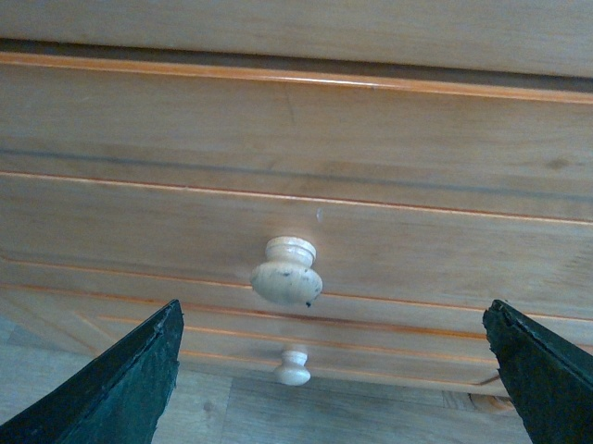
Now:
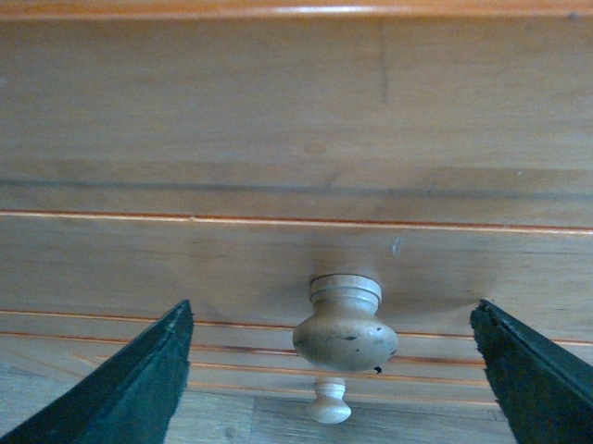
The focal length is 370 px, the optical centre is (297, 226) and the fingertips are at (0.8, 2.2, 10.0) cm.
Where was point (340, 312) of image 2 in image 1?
[283, 260]
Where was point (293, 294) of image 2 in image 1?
[255, 253]
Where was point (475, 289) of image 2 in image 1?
[381, 254]
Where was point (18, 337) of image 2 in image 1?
[36, 291]
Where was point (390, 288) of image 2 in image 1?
[322, 249]
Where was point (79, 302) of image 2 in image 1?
[96, 255]
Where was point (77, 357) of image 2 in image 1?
[80, 316]
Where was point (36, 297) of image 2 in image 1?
[64, 249]
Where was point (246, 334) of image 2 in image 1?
[223, 293]
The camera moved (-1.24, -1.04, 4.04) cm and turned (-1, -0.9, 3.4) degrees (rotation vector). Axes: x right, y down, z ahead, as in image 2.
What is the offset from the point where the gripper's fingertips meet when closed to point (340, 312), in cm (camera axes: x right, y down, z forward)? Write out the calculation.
Same point in image 1: (283, 260)
Lens distortion: small
With the camera's turn undone = (283, 260) rotated by (1, 0.9, -3.4) degrees = (291, 254)
Parallax in y = 254 - 312 = -58 px
Pixels from centre = 254 - 226 = 28 px
Depth = (focal length · move down - pixels from centre · move ahead) / parallax = (370 · (-1.04) - 28 · 4.04) / (-58) = (-384.8 - 113.12) / (-58) = -497.92 / (-58) = 8.6 cm
Right of the camera = (x - centre x) · depth / focal length = (340 - 297) · 8.6 / 370 = 1.0 cm
Down from the camera = (y - centre y) · depth / focal length = (312 - 226) · 8.6 / 370 = 2.0 cm
From the fingertips = (right, down, depth) - fingertips = (1.0, 2.0, 8.6) - (0.8, 2.2, 10.0) = (0.2, -0.2, -1.4) cm
Between the fingers? yes
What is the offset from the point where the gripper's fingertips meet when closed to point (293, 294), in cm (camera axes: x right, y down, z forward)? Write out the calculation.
Same point in image 1: (255, 253)
Lens distortion: small
With the camera's turn undone = (255, 253) rotated by (1, 0.9, -3.4) degrees = (262, 249)
Parallax in y = 249 - 294 = -45 px
Pixels from centre = 249 - 226 = 23 px
Depth = (focal length · move down - pixels from centre · move ahead) / parallax = (370 · (-1.04) - 23 · 4.04) / (-45) = (-384.8 - 92.92) / (-45) = -477.72 / (-45) = 10.6 cm
Right of the camera = (x - centre x) · depth / focal length = (293 - 297) · 10.6 / 370 = -0.1 cm
Down from the camera = (y - centre y) · depth / focal length = (294 - 226) · 10.6 / 370 = 1.9 cm
From the fingertips = (right, down, depth) - fingertips = (-0.1, 1.9, 10.6) - (0.8, 2.2, 10.0) = (-0.9, -0.3, 0.6) cm
Between the fingers? maybe
